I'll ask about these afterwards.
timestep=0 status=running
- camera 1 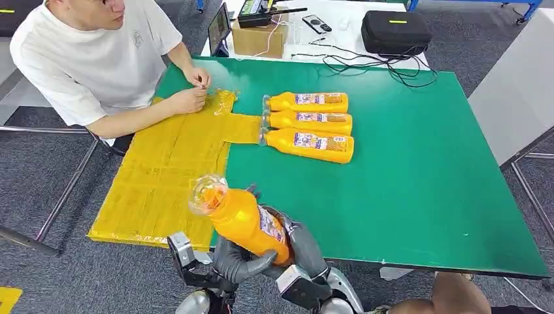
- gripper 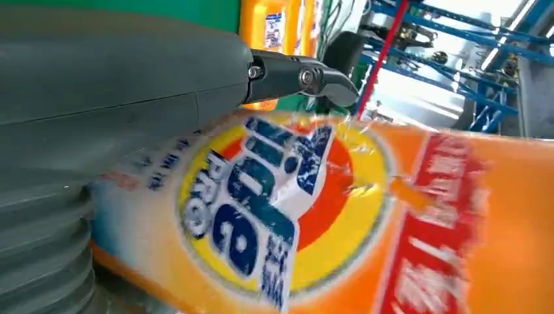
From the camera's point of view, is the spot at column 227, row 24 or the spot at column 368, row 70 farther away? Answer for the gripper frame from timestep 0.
the spot at column 368, row 70
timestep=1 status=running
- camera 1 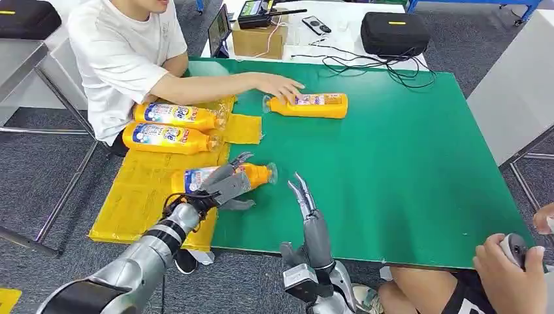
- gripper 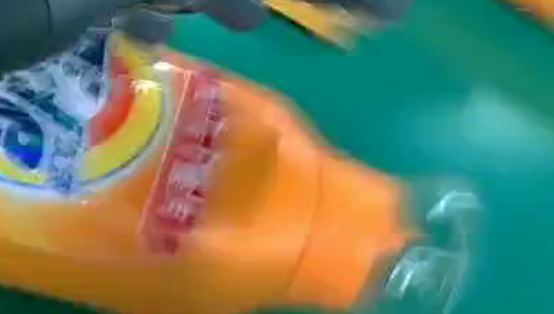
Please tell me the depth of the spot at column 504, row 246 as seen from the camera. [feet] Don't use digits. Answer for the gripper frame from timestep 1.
one foot
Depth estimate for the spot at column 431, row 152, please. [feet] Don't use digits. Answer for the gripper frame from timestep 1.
one foot
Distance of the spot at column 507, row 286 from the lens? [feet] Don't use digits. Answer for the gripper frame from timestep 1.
one foot
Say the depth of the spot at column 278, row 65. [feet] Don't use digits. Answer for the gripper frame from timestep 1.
one foot
